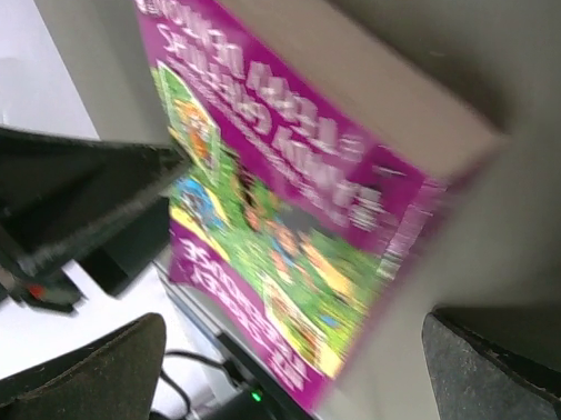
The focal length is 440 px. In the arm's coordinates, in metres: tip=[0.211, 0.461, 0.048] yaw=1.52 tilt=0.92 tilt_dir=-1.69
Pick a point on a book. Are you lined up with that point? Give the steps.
Book: at (283, 203)
Where the gripper would land if it went straight down: (331, 298)
Offset right in the image ≈ -0.024 m
Offset up in the image ≈ 0.028 m
Image right, in the arm's axes = (cos(yaw), sin(yaw)) = (cos(1.52), sin(1.52)) = (0.051, 0.999)
Image up, in the arm's axes = (-sin(yaw), cos(yaw)) = (-0.999, 0.051)
Move = offset right · image right + offset up · image up = -0.024 · (0.051, 0.999) + 0.028 · (-0.999, 0.051) = (-0.029, -0.023) m
Goal = tip + move = (0.211, 0.461) + (-0.029, -0.023) = (0.182, 0.438) m
Length of the move = √((-0.029)² + (-0.023)²) = 0.037 m
Lined up (within 0.02 m)? 0.037 ≥ 0.02, so no
